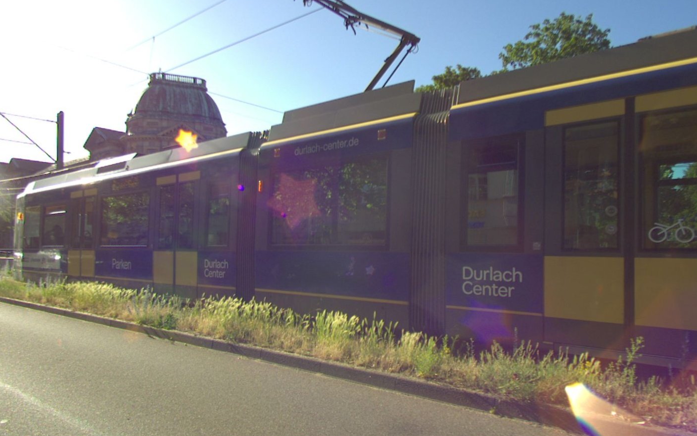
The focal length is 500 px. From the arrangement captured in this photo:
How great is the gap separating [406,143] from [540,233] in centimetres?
201

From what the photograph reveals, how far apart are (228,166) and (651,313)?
21.7 ft

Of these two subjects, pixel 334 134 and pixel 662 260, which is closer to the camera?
pixel 662 260

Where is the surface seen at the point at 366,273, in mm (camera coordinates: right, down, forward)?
(236, 708, 6567)

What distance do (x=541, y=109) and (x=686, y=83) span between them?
1.23 meters

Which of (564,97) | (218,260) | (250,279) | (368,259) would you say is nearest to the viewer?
(564,97)

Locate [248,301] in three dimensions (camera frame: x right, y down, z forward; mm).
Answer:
(-1476, 1196, 7245)

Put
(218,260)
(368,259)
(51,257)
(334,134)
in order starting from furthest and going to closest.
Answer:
1. (51,257)
2. (218,260)
3. (334,134)
4. (368,259)

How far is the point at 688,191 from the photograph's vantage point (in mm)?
4486

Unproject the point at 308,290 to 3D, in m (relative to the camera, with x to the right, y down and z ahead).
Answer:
(-0.60, 1.03, 7.24)

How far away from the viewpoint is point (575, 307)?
4959 mm

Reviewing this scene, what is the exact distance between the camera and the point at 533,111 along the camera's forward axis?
211 inches

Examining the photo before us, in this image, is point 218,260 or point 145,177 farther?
point 145,177

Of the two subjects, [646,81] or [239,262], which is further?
[239,262]

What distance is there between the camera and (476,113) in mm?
5811

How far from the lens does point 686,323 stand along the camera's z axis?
4432 millimetres

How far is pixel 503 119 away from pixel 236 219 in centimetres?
466

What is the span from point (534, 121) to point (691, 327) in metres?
2.37

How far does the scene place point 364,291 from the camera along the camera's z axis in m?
6.59

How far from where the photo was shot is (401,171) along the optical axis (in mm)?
6412

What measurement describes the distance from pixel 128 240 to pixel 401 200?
7044mm

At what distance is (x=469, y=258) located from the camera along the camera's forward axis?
18.7ft

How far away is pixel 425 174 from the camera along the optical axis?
6188 mm
